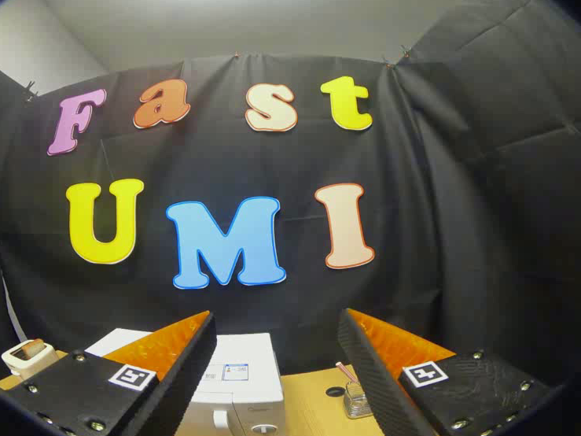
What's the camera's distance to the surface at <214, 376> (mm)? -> 354
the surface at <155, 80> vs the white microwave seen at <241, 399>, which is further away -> surface at <155, 80>
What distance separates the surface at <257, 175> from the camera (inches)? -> 30.8
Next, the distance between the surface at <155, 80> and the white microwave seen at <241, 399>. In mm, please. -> 1153
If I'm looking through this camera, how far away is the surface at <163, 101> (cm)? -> 77.1
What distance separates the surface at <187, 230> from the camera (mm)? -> 723
